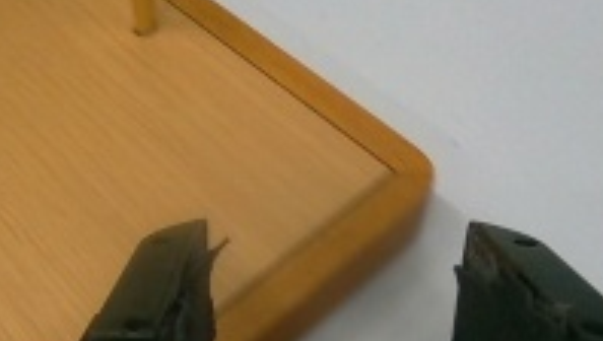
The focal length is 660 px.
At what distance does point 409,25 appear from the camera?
21.0 cm

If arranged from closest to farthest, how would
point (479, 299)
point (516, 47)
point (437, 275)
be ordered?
point (479, 299) < point (437, 275) < point (516, 47)

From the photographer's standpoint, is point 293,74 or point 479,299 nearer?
point 479,299

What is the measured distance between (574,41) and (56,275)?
16.2 cm

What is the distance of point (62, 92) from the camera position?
0.533ft

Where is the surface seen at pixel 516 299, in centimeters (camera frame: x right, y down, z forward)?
(2.7, 1.6, 8.2)

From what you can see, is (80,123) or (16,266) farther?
(80,123)

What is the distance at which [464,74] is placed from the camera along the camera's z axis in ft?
0.643

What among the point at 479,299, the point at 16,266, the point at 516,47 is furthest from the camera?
the point at 516,47

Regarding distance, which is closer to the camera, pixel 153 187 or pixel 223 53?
pixel 153 187

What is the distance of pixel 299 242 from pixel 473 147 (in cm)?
6.7

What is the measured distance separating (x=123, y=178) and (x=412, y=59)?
96 millimetres

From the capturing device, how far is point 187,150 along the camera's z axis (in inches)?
5.92

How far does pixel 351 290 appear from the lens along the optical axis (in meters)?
0.147

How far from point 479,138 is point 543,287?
0.352 ft

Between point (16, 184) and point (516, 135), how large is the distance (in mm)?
126

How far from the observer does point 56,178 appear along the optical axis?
14.5cm

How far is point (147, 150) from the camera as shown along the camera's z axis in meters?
0.150

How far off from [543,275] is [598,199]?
99 millimetres

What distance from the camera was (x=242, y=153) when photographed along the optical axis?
0.490 feet

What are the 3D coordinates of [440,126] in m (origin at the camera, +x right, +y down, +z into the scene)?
(0.037, -0.011, 0.183)

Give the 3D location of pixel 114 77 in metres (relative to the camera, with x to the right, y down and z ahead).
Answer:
(-0.047, -0.023, 0.165)

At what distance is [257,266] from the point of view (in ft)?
0.429
